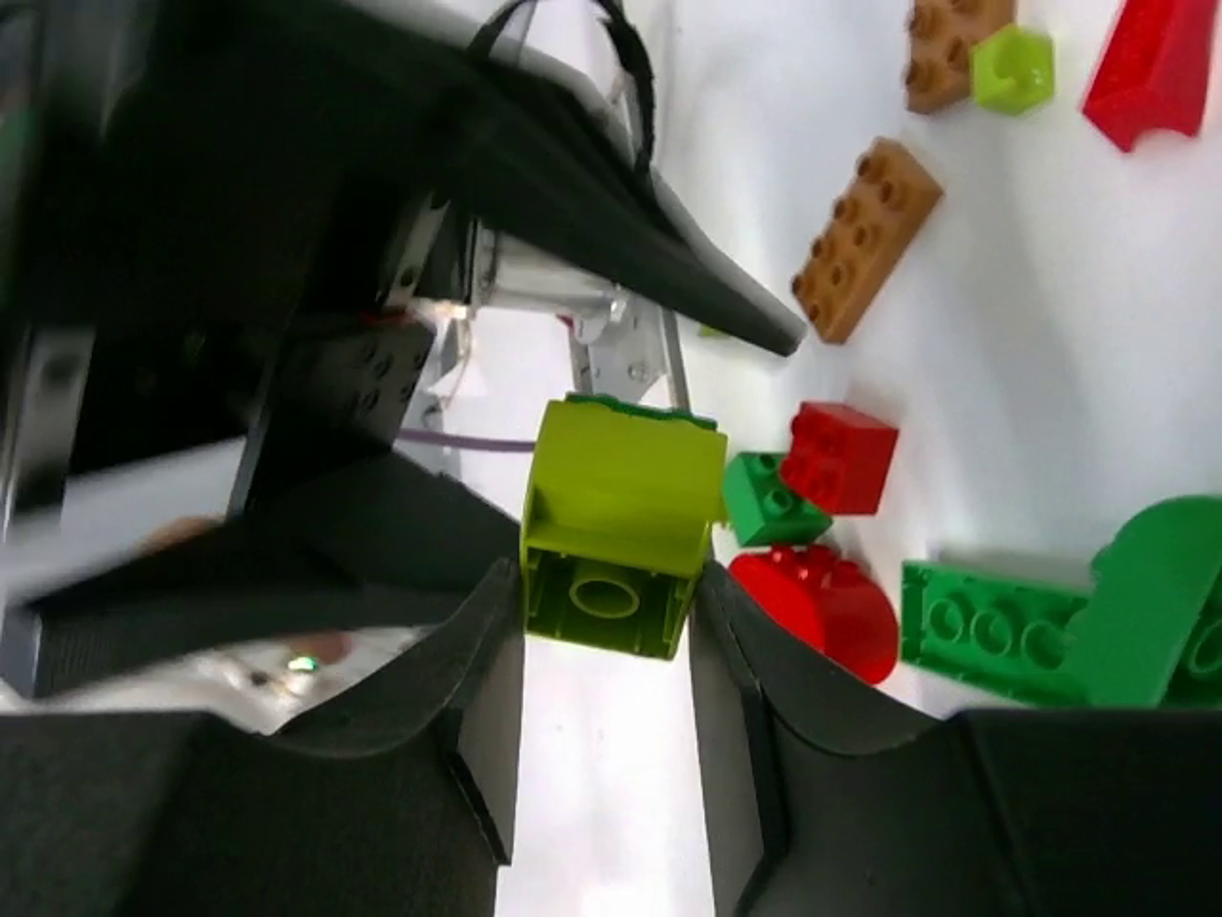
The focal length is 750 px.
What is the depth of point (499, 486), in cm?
72.0
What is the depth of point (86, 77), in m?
0.09
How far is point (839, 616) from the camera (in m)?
0.24
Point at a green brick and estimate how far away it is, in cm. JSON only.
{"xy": [621, 507], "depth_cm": 12.4}
